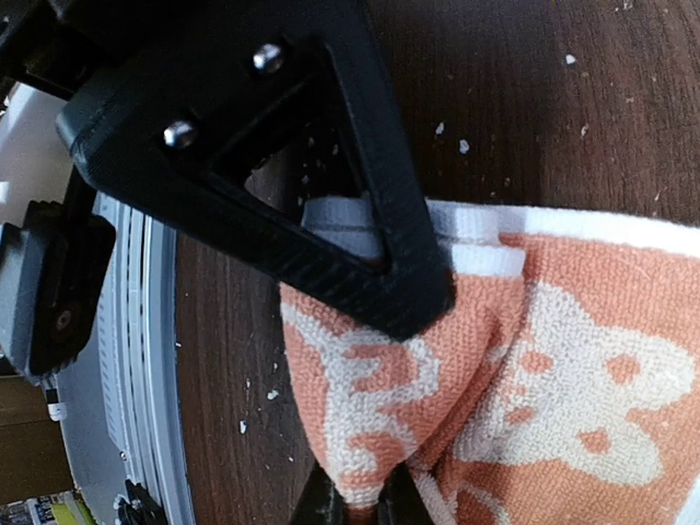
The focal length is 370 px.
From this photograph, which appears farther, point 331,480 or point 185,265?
point 185,265

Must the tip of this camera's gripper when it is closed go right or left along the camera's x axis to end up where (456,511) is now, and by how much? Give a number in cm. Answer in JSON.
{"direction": "right", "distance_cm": 2.9}

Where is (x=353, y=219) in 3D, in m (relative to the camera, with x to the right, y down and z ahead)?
(0.000, -0.009, 0.084)

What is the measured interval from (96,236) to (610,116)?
150 mm

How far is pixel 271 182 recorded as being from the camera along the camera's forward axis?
0.150 meters

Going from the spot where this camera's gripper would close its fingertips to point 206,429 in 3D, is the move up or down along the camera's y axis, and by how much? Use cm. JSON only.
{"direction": "down", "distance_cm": 4.0}

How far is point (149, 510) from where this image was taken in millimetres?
247

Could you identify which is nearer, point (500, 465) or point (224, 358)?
point (500, 465)

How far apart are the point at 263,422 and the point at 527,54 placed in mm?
173

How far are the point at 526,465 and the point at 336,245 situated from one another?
8.0 cm

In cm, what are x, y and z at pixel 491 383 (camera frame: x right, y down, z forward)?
(3.6, 3.2, 8.9)

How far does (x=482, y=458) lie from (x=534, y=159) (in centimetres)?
8.4

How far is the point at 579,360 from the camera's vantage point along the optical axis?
8.0cm

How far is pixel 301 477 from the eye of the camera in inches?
5.46

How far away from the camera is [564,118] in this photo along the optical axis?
8.4cm

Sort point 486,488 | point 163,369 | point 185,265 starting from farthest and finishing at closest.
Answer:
point 163,369 → point 185,265 → point 486,488

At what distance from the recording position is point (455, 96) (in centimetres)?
10.3

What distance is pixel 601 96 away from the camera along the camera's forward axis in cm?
7.8

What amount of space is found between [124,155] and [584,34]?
11.9 cm

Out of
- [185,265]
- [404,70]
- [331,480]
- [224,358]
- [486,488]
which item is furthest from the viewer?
[185,265]

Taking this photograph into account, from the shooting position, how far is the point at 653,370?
0.222ft

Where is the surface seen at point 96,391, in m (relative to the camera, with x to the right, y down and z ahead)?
(-0.277, 0.140, 0.313)

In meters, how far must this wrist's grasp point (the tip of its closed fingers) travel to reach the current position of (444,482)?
0.027

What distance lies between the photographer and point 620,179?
0.249ft

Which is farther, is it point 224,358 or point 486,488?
point 224,358

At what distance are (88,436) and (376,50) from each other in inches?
21.93

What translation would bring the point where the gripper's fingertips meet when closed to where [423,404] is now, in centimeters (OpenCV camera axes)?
(1.4, -2.2, -1.3)
